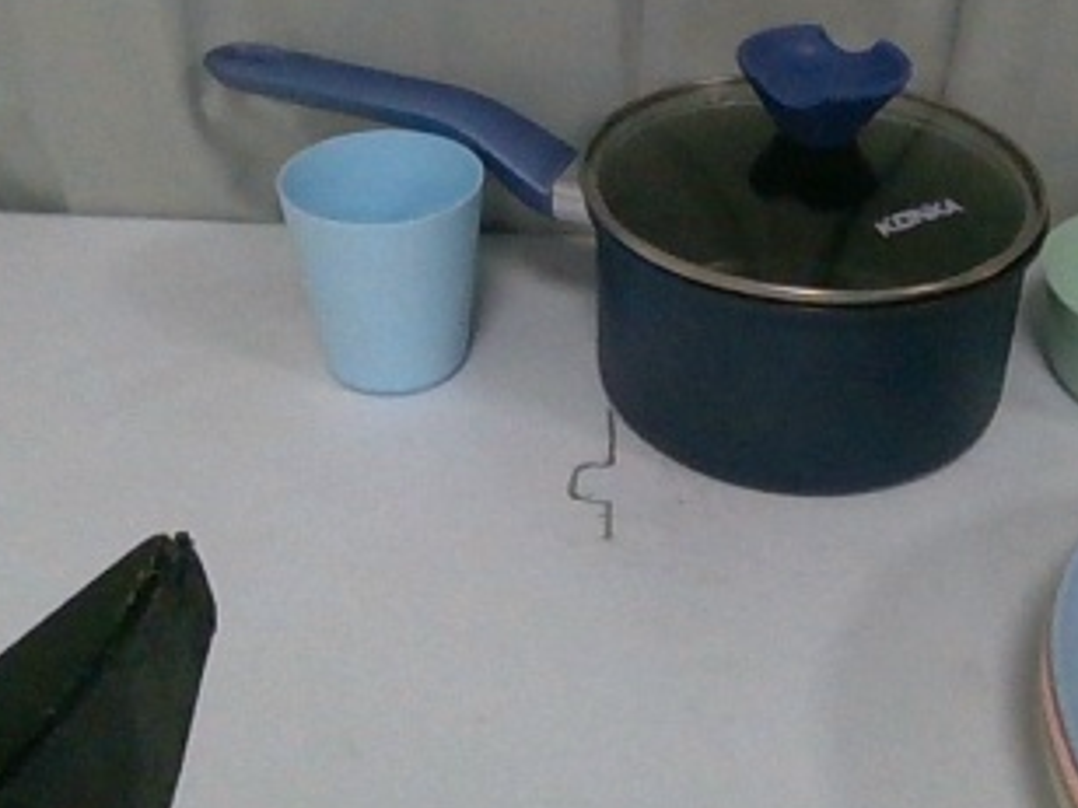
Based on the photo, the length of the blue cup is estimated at 10.4 cm.
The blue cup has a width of 6.5 cm.
